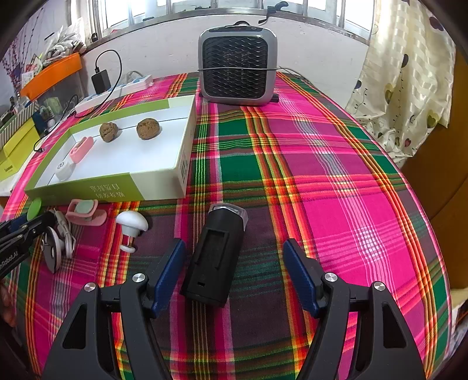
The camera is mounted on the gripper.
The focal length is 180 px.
Q: When the white mushroom knob near (132,222) is moved over to the grey heater near (244,49), does it end up farther from the camera or closer to it?
A: Farther
Q: Does the black bike light near (212,268) measure wider than 3.8 centimetres? Answer yes or no.
A: No
Q: is the white mushroom knob near (132,222) left or right of the grey heater near (244,49) in this picture?
A: Left
Q: If the black bike light near (212,268) had to go to where the white mushroom knob near (132,222) is, what would the move be in the camera's left/right, up/down and forward/back directions? No need to be exact.
A: Left by 6 centimetres, up by 2 centimetres and forward by 2 centimetres
Q: Up or down in the image: which way must the white mushroom knob near (132,222) move to reach the grey heater near (244,49)?
A: Up
